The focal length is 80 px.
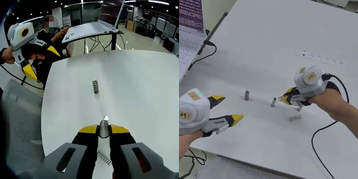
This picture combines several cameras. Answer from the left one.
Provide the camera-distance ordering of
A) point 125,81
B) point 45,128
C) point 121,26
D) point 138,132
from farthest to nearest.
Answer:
point 121,26
point 125,81
point 45,128
point 138,132

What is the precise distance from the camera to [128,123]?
0.194 metres

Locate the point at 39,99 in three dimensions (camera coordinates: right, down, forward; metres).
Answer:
(-0.217, 0.038, 0.286)

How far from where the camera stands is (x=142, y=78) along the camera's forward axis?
0.917 ft

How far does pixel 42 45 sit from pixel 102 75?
0.829ft

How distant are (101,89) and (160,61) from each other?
0.471m

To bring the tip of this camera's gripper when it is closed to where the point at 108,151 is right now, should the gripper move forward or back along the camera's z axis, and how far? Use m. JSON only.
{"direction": "forward", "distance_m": 0.037}

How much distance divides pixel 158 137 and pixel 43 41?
469 millimetres

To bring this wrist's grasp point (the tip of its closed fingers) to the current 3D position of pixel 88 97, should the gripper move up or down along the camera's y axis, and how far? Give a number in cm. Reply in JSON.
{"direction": "up", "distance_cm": 3.9}

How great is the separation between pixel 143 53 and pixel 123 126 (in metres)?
0.488

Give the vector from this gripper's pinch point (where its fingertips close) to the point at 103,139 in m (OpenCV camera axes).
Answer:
(0.008, 0.072, 0.061)

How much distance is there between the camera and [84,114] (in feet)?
0.769

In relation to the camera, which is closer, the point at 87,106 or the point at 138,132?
the point at 138,132

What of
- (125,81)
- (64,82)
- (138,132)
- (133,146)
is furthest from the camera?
(64,82)

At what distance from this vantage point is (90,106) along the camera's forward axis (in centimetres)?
24.7

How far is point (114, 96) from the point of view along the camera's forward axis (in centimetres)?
25.4

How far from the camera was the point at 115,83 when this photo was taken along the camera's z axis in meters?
0.285

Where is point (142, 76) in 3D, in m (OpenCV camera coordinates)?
(0.228, -0.057, 0.286)

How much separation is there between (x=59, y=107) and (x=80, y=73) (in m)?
0.167

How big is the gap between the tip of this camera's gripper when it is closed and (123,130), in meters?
0.046

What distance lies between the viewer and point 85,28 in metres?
0.365

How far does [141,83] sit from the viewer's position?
10.52 inches

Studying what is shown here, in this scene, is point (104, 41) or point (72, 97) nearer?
point (72, 97)

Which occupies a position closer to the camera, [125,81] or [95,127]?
[95,127]

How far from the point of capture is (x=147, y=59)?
0.360 metres

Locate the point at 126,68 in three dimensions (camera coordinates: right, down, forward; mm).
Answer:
(169, -102, 327)

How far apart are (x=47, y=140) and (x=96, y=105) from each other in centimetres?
21.1
